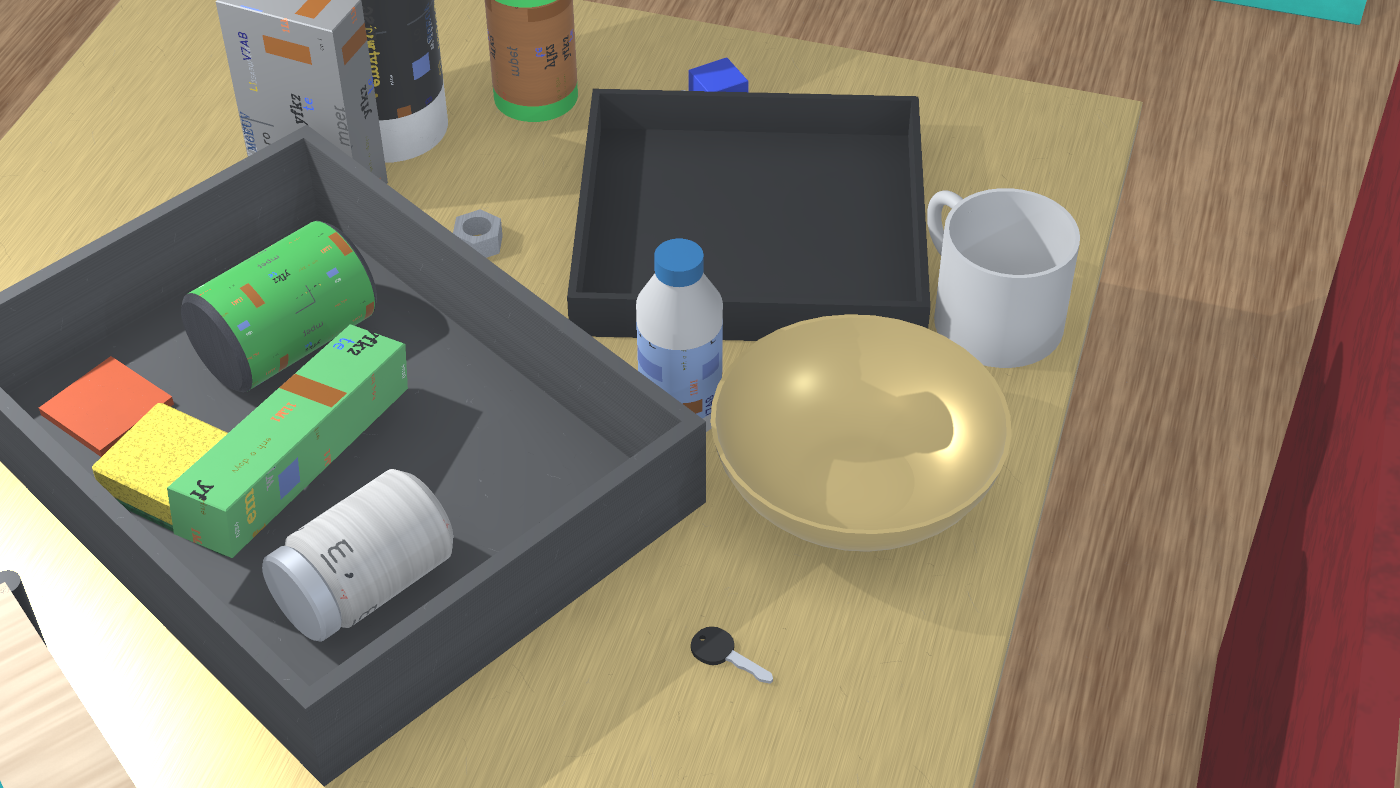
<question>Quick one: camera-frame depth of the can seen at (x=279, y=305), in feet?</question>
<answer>4.3 ft.</answer>
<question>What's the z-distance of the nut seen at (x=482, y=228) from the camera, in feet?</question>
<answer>4.8 ft.</answer>
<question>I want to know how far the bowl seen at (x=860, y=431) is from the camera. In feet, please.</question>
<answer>4.3 ft.</answer>
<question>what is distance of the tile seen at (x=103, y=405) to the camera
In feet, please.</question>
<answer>4.4 ft.</answer>
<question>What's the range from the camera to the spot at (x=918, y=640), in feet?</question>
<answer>4.0 ft.</answer>
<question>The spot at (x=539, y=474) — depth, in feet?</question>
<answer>4.3 ft.</answer>
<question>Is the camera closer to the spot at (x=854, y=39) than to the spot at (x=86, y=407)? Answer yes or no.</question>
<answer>No.</answer>
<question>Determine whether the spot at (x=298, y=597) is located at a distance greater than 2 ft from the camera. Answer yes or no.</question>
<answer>Yes.</answer>
